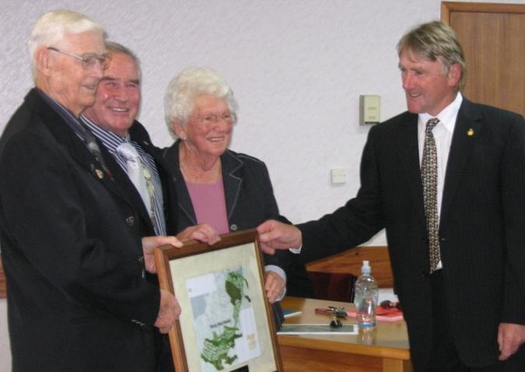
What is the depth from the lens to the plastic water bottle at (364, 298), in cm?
353.5
